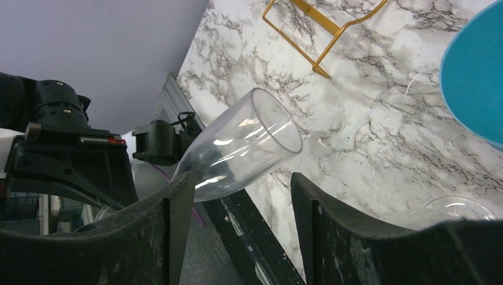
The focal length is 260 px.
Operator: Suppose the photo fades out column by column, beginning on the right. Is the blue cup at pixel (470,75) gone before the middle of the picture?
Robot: yes
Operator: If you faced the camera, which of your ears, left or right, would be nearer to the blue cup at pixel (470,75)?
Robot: left
